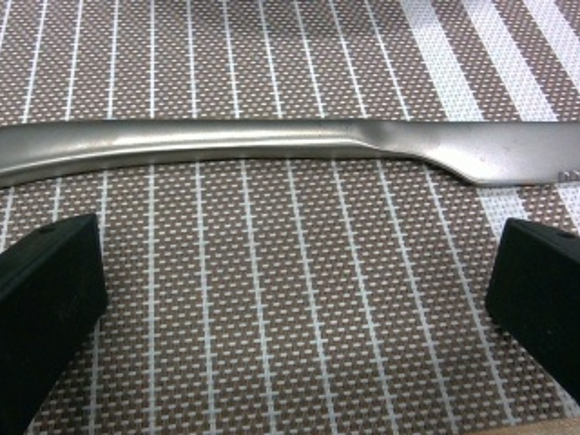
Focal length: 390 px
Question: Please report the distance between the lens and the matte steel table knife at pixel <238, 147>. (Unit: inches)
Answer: It's roughly 4.2 in from the lens.

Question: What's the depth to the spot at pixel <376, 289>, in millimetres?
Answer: I'd say 98 mm.

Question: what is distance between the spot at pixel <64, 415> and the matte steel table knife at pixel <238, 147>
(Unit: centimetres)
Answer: 7.6 cm or so.

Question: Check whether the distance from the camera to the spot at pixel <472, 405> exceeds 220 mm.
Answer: no

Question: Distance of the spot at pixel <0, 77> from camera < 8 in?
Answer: yes

